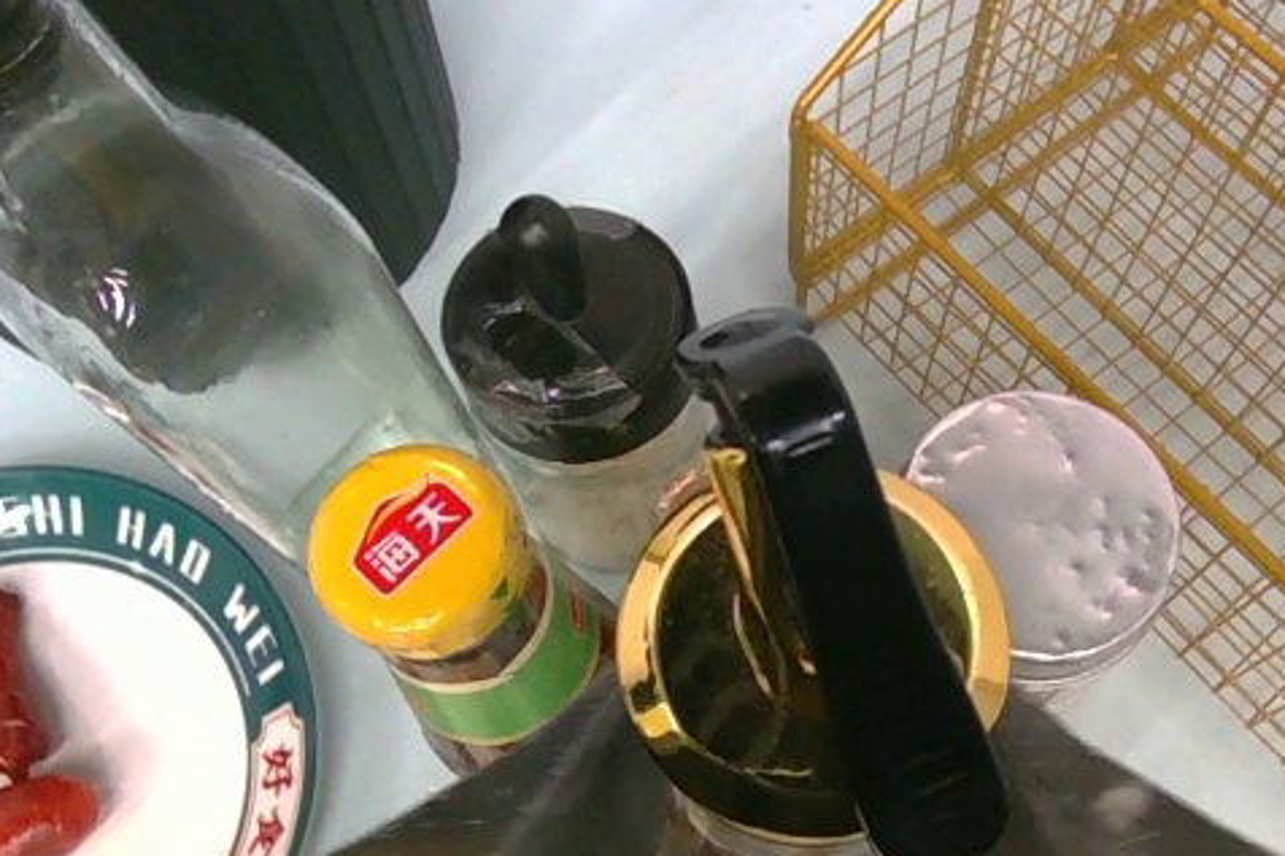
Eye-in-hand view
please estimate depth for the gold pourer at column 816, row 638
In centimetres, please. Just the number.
9.5
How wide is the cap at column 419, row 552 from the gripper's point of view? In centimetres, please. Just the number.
3.2
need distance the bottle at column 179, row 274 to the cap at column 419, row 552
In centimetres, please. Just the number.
6.1
